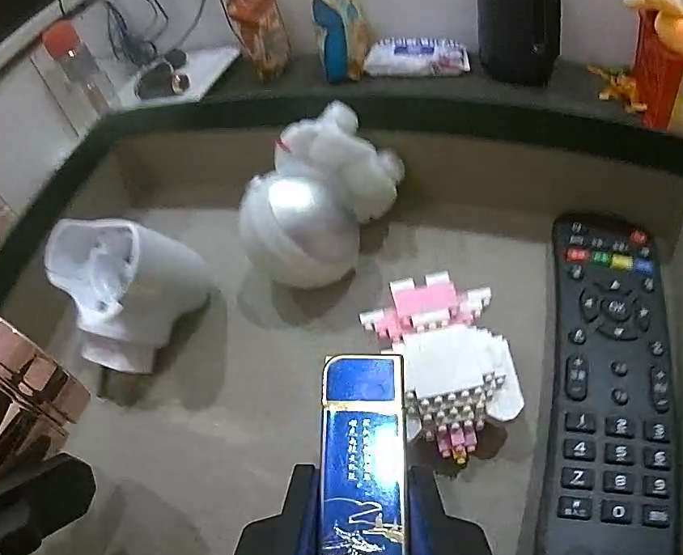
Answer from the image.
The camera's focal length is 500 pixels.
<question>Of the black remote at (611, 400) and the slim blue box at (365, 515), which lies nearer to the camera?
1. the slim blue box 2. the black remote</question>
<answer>1</answer>
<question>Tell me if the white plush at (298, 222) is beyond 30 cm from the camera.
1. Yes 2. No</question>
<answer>2</answer>
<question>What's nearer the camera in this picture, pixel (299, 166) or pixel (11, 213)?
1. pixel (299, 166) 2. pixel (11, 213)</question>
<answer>1</answer>
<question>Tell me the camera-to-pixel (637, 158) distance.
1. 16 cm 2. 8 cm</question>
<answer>1</answer>
